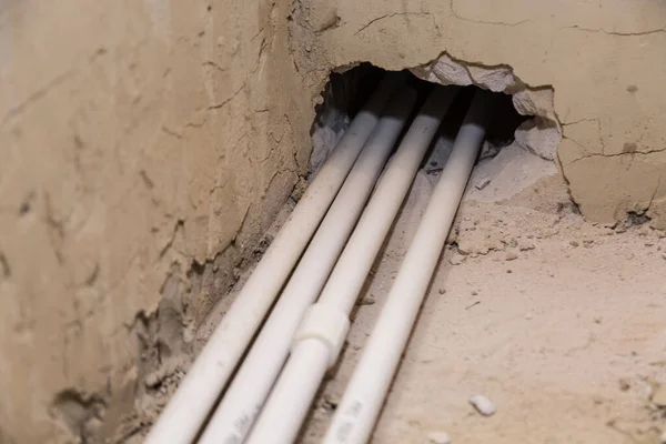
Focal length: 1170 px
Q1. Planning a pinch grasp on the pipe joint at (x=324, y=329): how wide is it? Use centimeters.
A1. Roughly 3.6cm.

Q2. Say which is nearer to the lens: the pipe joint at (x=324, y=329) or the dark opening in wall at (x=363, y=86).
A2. The closer one is the pipe joint.

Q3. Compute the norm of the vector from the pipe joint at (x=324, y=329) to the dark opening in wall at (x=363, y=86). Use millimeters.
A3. Just about 339mm.

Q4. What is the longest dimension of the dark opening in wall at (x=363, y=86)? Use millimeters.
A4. Estimated 185mm.

